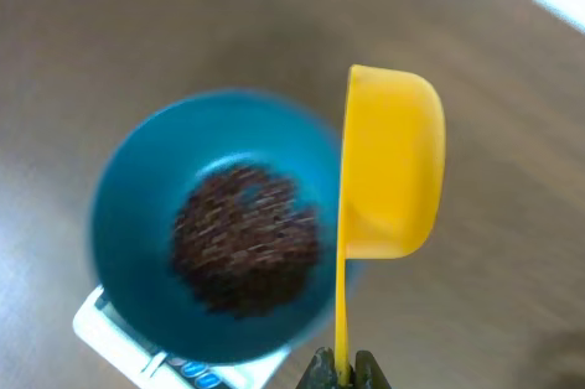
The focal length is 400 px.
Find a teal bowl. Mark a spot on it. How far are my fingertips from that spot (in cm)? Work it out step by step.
Where the fingertips would meet: pixel (348, 370), depth ≈ 9.5 cm
Teal bowl: pixel (227, 128), depth ≈ 28.2 cm
Ahead = object depth - fingertip depth = 28.2 - 9.5 = 18.7 cm
Right of the fingertips ≈ -8.6 cm
Down from the fingertips ≈ -10.1 cm
Distance = √(ahead² + right² + down²) = √(18.7² + (-8.6)² + (-10.1)²) = 22.9 cm
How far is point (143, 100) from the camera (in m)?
0.366
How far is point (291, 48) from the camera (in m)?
0.372
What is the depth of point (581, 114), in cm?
36.1
